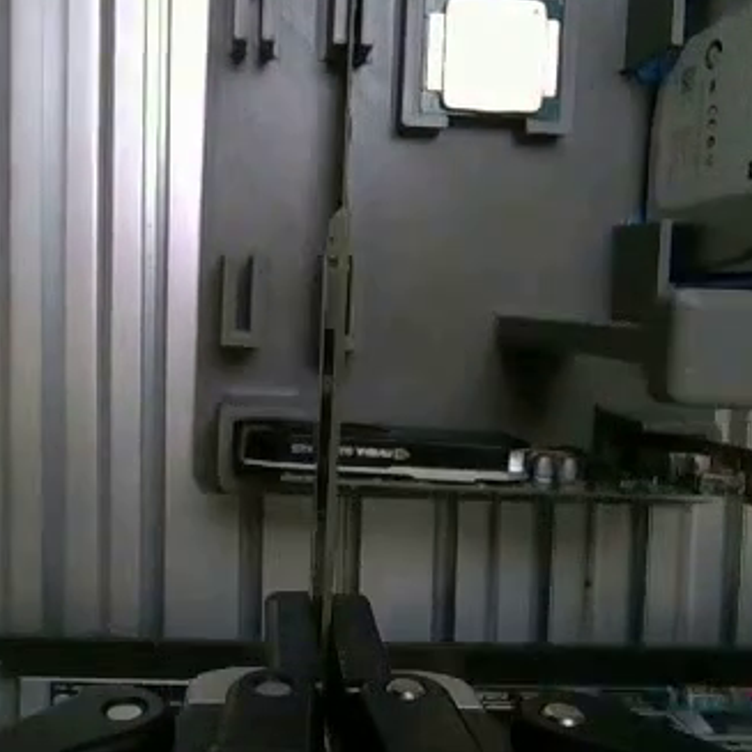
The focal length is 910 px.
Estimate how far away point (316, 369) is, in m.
0.350
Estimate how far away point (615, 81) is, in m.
0.350
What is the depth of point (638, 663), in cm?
35.2
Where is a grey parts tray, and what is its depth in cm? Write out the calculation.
Position in the image: (481, 215)
Opposite edges: (204, 208), (636, 217)
Apparent size = √((636 − 204)² + (217 − 208)²) = 432 px
Actual size ≈ 16.9 cm
Distance = focal length × actual size / apparent size = 910 × 16.9 / 432 = 35.6 cm
